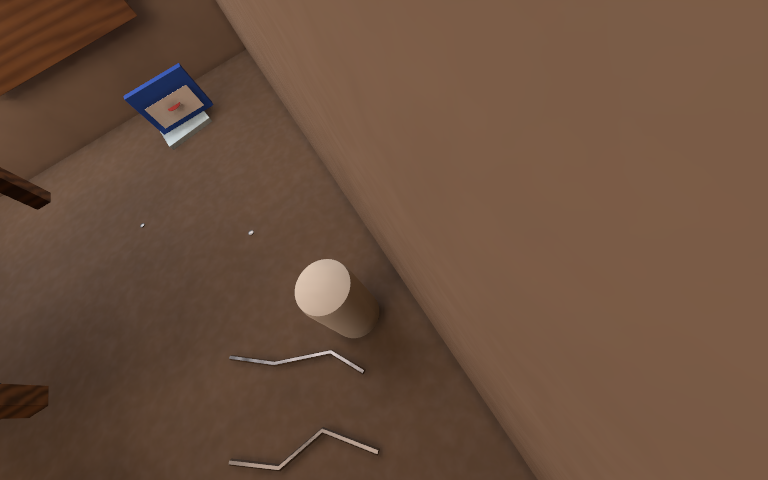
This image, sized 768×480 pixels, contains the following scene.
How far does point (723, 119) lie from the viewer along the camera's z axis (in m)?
0.034

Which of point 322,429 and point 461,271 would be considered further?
point 322,429

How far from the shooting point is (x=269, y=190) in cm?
158.3

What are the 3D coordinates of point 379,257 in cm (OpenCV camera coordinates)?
(-1.8, 6.9, 128.3)

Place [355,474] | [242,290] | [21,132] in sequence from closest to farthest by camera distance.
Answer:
[355,474], [242,290], [21,132]

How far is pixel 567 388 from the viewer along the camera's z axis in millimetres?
141

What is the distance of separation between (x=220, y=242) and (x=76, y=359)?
766 mm

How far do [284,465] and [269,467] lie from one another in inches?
1.99

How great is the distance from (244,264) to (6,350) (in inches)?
48.35

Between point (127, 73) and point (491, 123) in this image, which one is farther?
point (127, 73)

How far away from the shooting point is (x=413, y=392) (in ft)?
3.418

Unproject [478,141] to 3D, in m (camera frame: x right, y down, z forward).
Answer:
(0.024, -0.025, 0.084)

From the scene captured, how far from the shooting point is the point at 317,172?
61.44 inches

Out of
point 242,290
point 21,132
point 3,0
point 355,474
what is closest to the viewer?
point 355,474

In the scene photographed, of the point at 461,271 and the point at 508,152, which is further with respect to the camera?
the point at 461,271

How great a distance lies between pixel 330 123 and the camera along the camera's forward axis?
35.5 cm

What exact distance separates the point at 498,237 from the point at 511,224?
16mm

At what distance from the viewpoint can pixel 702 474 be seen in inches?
3.19

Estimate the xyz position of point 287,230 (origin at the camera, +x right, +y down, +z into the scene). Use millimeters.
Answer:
(-427, -42, 1449)

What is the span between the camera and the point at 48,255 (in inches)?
69.09

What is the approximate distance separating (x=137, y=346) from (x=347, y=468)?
1.020 meters

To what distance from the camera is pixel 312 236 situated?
4.602ft

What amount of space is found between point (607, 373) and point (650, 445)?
1.07 inches
